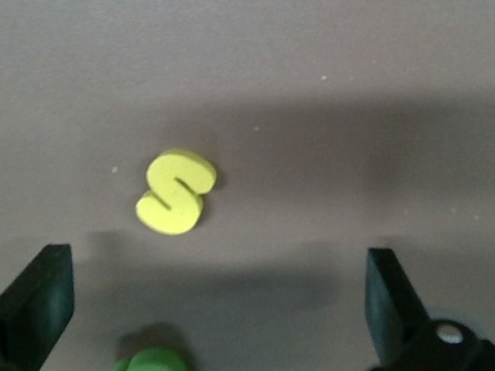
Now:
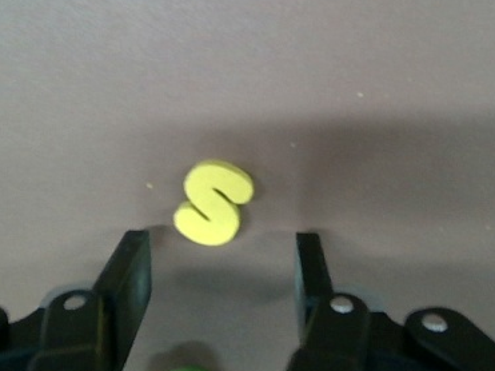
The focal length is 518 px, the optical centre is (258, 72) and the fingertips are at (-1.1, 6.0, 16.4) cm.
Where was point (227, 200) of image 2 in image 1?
[189, 190]
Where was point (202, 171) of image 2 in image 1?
[164, 160]
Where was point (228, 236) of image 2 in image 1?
[190, 226]
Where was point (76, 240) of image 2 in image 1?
[34, 231]
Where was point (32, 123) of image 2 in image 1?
out of view
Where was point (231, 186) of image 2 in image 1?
[193, 176]
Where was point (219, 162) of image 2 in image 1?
[181, 151]
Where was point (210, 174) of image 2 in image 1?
[172, 163]
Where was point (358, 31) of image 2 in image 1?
[321, 13]
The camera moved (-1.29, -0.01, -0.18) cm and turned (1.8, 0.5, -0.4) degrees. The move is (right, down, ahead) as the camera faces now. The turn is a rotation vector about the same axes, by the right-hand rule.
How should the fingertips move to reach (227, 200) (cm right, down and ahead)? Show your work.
Same point in image 1: (189, 190)
Lens distortion: small
Without the rotation = (189, 190) rotated by (-1.8, -0.5, 0.4) degrees = (183, 207)
Parallax in x = 183 - 227 = -44 px
Pixels from centre = 183 - 258 = -75 px
Depth = (focal length · move right - pixels from centre · move ahead) / parallax = (518 · (-1.29) - (-75) · (-0.18)) / (-44) = (-668.22 - 13.5) / (-44) = -681.72 / (-44) = 15.5 cm
Right of the camera = (x - centre x) · depth / focal length = (227 - 258) · 15.5 / 518 = -0.9 cm
Down from the camera = (y - centre y) · depth / focal length = (200 - 72) · 15.5 / 518 = 3.8 cm
Offset = (right, down, depth) - fingertips = (-0.9, 3.8, 15.5) - (-1.1, 6.0, 16.4) = (0.2, -2.2, -0.9) cm
Between the fingers? no
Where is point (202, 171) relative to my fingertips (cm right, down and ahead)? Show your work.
Same point in image 1: (164, 160)
Lens distortion: small
Without the rotation = (164, 160) rotated by (-1.8, -0.5, 0.4) degrees = (158, 176)
Parallax in x = 158 - 202 = -44 px
Pixels from centre = 158 - 258 = -100 px
Depth = (focal length · move right - pixels from centre · move ahead) / parallax = (518 · (-1.29) - (-100) · (-0.18)) / (-44) = (-668.22 - 18) / (-44) = -686.22 / (-44) = 15.6 cm
Right of the camera = (x - centre x) · depth / focal length = (202 - 258) · 15.6 / 518 = -1.7 cm
Down from the camera = (y - centre y) · depth / focal length = (171 - 72) · 15.6 / 518 = 3.0 cm
Offset = (right, down, depth) - fingertips = (-1.7, 3.0, 15.6) - (-1.1, 6.0, 16.4) = (-0.6, -3.0, -0.8) cm
Between the fingers? no
